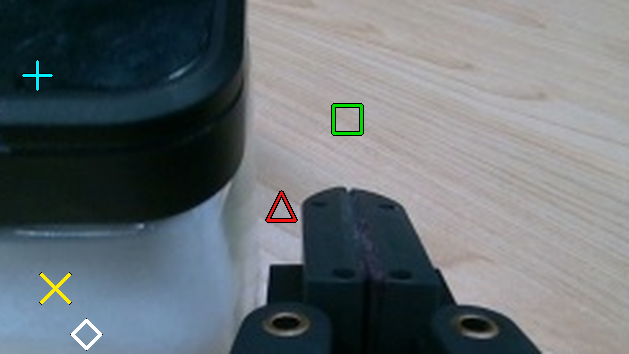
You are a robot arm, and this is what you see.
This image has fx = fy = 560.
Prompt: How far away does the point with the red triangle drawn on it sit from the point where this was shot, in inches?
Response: Roughly 7.0 inches.

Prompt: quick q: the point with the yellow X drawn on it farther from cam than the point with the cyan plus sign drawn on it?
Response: yes

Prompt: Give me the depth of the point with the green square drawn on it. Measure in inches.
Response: Approximately 8.4 inches.

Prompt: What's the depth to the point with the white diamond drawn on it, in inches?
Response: Estimated at 4.2 inches.

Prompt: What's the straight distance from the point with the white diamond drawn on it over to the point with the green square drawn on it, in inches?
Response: Estimated: 5.2 inches.

